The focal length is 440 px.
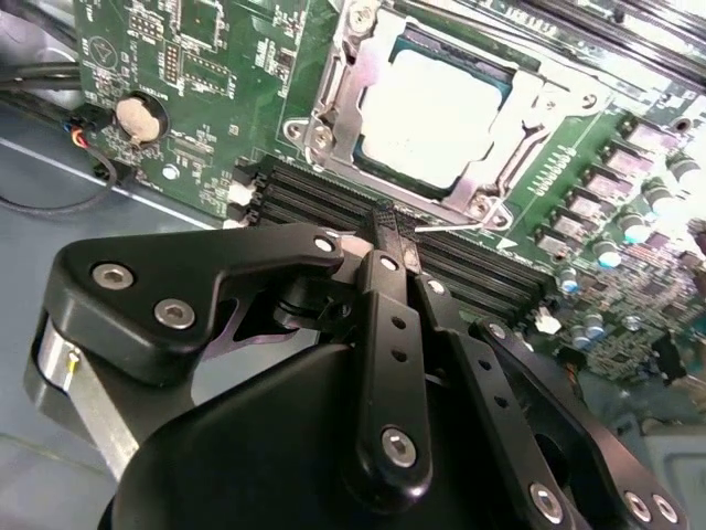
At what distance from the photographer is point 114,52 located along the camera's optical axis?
0.18 m

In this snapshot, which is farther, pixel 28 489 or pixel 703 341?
pixel 703 341

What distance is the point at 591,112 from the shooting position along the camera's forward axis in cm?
14.8

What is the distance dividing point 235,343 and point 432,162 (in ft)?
0.35

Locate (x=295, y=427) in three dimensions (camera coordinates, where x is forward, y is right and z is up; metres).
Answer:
(0.067, -0.009, -0.025)

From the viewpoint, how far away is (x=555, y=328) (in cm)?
19.4

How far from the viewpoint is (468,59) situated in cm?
14.3

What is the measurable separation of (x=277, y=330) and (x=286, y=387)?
3.6 centimetres

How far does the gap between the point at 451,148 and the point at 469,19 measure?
42 mm

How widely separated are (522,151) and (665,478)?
0.14 metres

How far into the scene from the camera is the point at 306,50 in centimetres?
15.9

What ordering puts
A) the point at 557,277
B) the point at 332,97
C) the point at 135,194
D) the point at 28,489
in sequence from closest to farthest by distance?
the point at 28,489
the point at 332,97
the point at 557,277
the point at 135,194

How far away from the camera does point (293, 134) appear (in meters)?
0.18

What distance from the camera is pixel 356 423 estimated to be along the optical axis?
6.4 cm

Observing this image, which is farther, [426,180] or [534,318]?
[534,318]

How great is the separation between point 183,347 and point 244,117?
5.41 inches

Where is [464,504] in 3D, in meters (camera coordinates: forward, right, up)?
(0.067, 0.018, -0.037)

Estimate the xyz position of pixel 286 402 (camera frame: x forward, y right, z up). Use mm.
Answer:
(70, -10, -22)

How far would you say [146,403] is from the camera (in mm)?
67

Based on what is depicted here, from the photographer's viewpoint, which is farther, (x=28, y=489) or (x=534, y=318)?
(x=534, y=318)

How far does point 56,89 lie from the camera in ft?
0.68

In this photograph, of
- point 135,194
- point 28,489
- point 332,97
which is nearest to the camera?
point 28,489

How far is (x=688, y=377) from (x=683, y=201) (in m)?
0.08
